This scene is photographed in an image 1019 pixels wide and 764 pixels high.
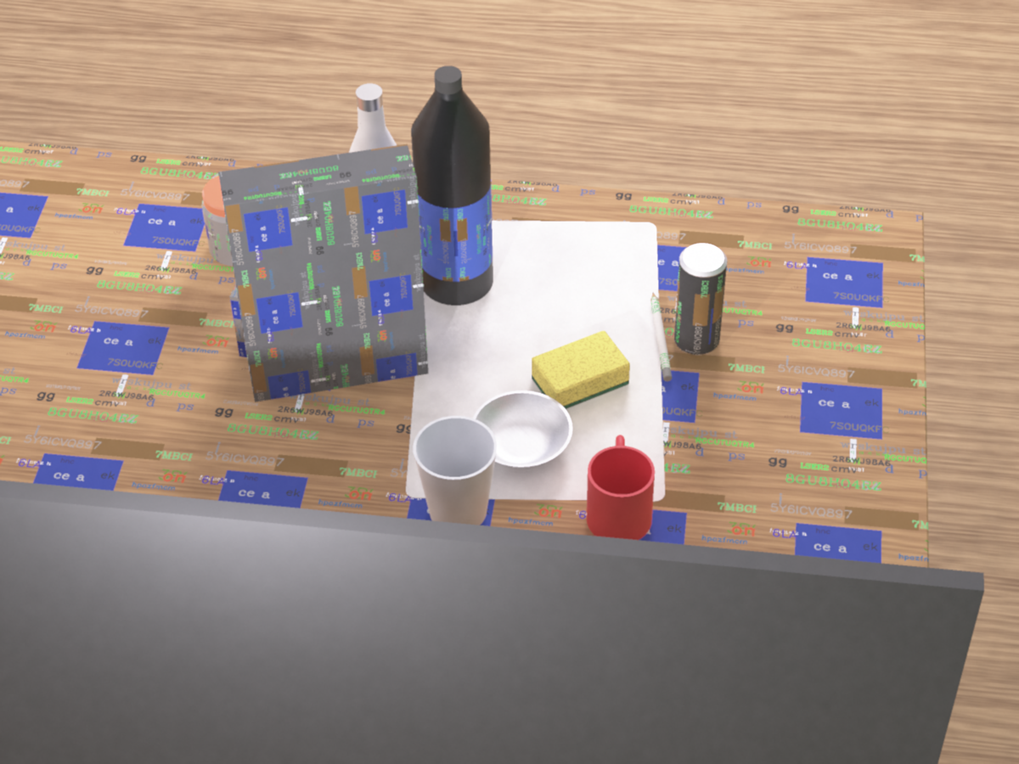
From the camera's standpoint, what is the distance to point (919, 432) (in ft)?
7.305

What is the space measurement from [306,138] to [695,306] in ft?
4.936

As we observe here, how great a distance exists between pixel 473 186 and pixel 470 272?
131 millimetres

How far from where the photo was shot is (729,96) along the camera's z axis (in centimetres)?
366.3

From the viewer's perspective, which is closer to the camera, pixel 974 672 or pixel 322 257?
pixel 322 257

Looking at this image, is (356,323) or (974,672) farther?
(974,672)

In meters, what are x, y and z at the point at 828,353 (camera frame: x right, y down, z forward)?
(0.368, -0.033, 2.311)

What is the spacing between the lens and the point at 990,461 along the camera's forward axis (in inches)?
120.46

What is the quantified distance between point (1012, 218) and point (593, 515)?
5.204 feet

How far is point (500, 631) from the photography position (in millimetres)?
1905

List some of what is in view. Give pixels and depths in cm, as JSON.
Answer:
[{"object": "can", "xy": [700, 299], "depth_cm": 223.9}, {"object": "bowl", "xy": [526, 428], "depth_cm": 223.2}]

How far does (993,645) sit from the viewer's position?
2.828 m

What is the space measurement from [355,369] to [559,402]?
23.4cm

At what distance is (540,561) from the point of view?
5.960 feet

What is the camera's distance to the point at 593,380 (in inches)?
88.33

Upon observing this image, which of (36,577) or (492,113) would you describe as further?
(492,113)

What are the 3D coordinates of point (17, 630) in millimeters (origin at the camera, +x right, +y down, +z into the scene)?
(-494, 249, 2010)

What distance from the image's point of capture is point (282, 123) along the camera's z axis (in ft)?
11.895
